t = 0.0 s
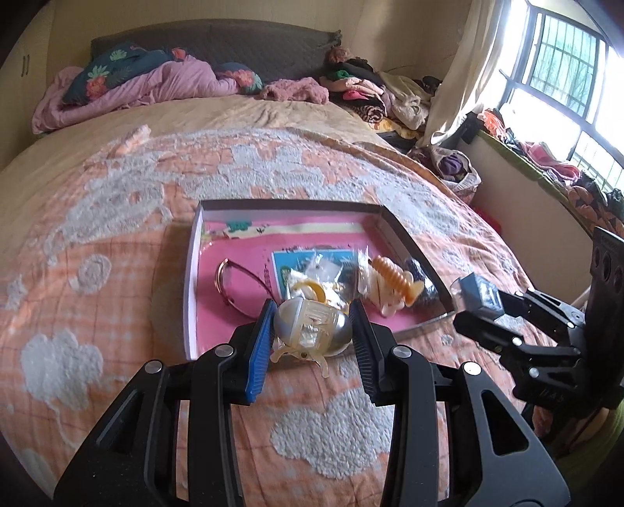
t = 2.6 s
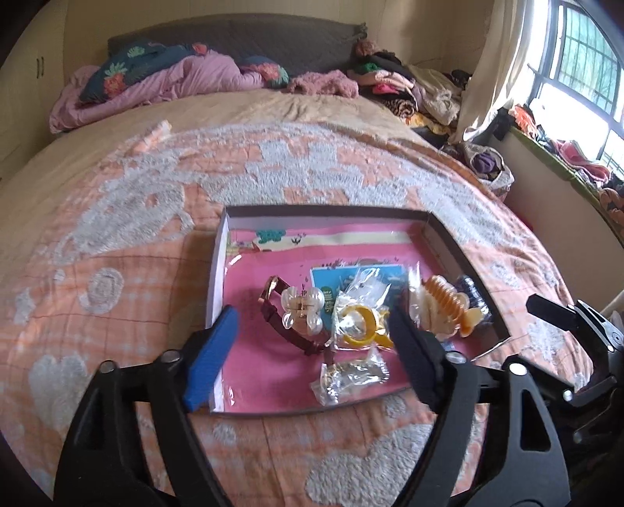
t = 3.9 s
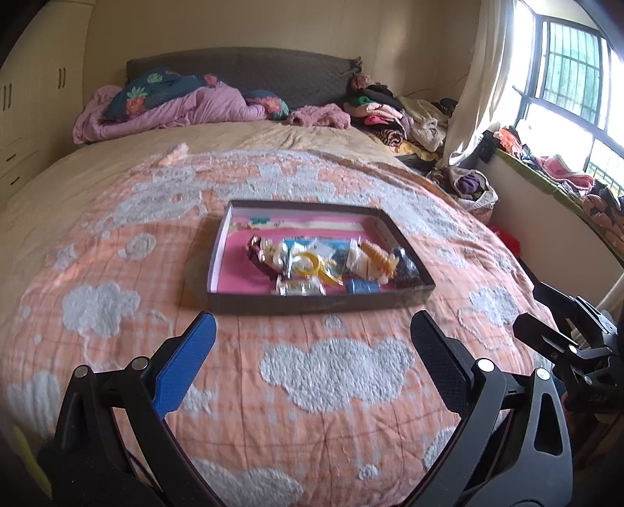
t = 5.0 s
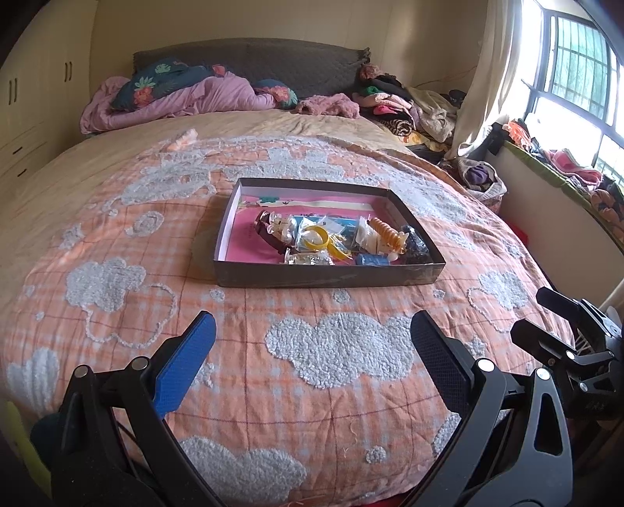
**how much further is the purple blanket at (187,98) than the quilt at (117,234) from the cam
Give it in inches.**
31.6

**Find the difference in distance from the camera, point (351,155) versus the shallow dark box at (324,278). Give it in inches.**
18.4

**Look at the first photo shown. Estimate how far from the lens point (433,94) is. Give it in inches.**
58.9

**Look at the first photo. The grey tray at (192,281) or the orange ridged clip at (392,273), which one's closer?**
grey tray

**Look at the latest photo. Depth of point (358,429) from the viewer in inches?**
6.8

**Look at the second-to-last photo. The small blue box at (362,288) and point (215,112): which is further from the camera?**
point (215,112)

